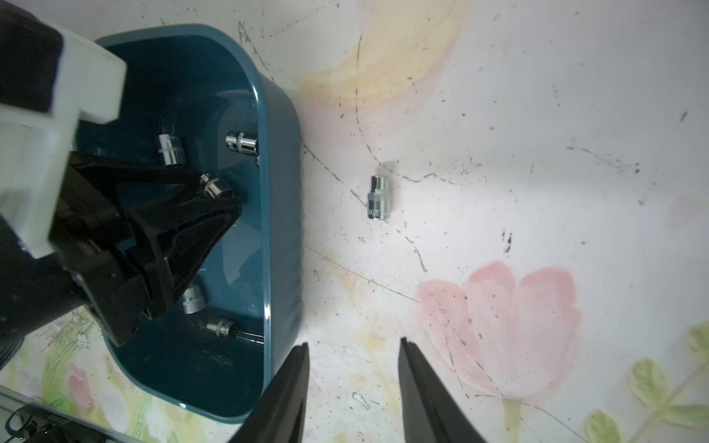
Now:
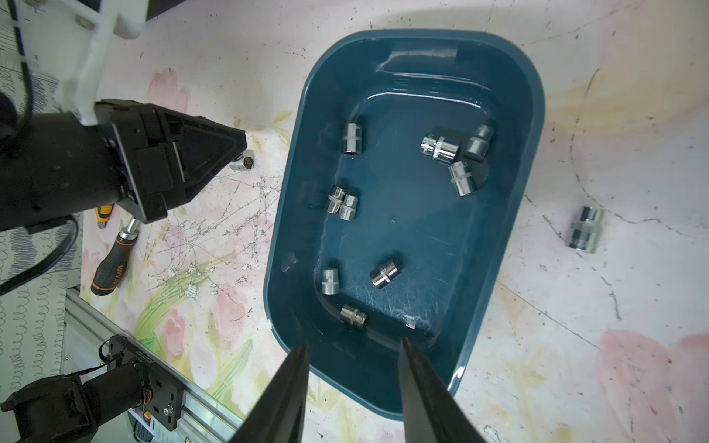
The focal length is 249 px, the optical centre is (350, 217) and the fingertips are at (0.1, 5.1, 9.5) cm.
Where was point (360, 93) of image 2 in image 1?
[166, 101]
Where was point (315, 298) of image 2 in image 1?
[184, 320]
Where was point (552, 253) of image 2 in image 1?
[365, 224]
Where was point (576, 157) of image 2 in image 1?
[363, 128]
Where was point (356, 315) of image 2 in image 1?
[220, 327]
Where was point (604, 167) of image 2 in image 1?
[386, 133]
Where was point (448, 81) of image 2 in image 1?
[219, 75]
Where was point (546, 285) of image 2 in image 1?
[367, 255]
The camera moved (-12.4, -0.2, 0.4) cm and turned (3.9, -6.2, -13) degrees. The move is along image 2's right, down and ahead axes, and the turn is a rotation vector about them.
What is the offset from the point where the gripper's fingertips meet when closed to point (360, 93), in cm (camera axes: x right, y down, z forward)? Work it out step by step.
In image 1: (166, 101)
Lens distortion: small
With the camera's turn undone = (166, 101) rotated by (-3.9, 6.2, 13) degrees = (235, 96)
Shift in x = 235 - 360 = -125 px
Pixels from centre = 235 - 350 = -115 px
Depth = (focal length * move right - pixels from centre * move ahead) / shift = (249 * (-12.4) - (-115) * 0.4) / (-125) = (-3087.6 - (-46)) / (-125) = -3041.6 / (-125) = 24.3 cm
Right of the camera: about 0.9 cm
Down from the camera: about -11.3 cm
From the fingertips = (right, down, depth) - fingertips = (0.9, -11.3, 24.3) - (0.1, 5.1, 9.5) = (0.8, -16.4, 14.8) cm
Between the fingers? no
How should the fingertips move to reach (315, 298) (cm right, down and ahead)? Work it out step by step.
In image 1: (184, 320)
Lens distortion: small
With the camera's turn undone = (184, 320) rotated by (-3.9, 6.2, 13) degrees = (197, 297)
Shift in x = 197 - 315 = -118 px
Pixels from centre = 197 - 350 = -153 px
Depth = (focal length * move right - pixels from centre * move ahead) / shift = (249 * (-12.4) - (-153) * 0.4) / (-118) = (-3087.6 - (-61.2)) / (-118) = -3026.4 / (-118) = 25.6 cm
Right of the camera: about -3.6 cm
Down from the camera: about 7.8 cm
From the fingertips = (right, down, depth) - fingertips = (-3.6, 7.8, 25.6) - (0.1, 5.1, 9.5) = (-3.7, 2.7, 16.1) cm
Between the fingers? no
